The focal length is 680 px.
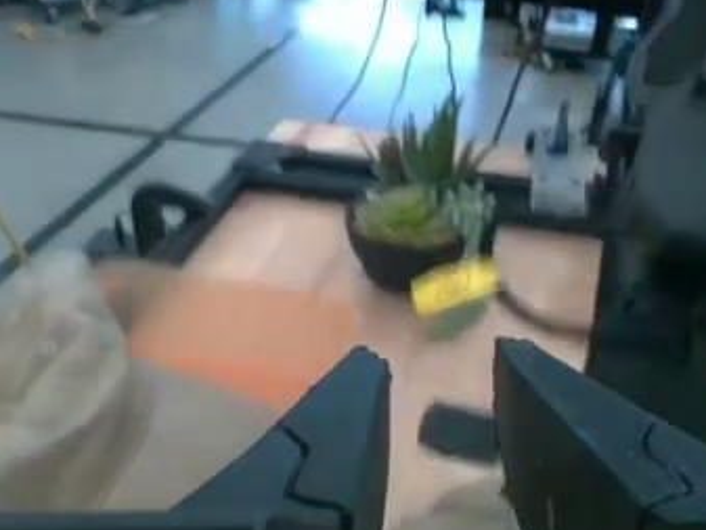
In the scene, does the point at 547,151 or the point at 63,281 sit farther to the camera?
the point at 547,151

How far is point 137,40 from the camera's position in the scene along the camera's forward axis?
3.807 metres

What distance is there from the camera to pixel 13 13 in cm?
423.0

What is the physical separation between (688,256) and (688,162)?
1.25 inches

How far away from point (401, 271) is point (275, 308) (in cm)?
11.8

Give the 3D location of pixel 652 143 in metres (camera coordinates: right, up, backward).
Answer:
(0.103, 0.042, -0.229)

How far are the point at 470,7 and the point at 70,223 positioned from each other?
5.535 ft

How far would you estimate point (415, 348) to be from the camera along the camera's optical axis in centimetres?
49.4

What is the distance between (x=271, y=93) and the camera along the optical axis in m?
3.204

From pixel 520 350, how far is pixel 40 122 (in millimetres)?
3210

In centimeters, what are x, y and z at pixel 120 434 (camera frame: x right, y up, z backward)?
(-10.2, -7.5, -30.4)

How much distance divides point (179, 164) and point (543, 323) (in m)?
2.291

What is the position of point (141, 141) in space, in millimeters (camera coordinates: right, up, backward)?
(-866, 508, -2787)

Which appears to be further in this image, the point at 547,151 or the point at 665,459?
the point at 547,151

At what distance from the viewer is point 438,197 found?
51.8 cm

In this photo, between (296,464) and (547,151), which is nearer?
(296,464)

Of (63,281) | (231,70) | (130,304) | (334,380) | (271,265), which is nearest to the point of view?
(334,380)

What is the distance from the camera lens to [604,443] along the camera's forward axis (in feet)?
0.227

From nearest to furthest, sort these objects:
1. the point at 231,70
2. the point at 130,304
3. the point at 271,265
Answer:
the point at 130,304, the point at 271,265, the point at 231,70

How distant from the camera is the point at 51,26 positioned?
13.261 feet

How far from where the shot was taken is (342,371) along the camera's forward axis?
92mm

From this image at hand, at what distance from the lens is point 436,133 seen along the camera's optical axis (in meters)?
0.525

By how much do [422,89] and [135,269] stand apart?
2.859 m
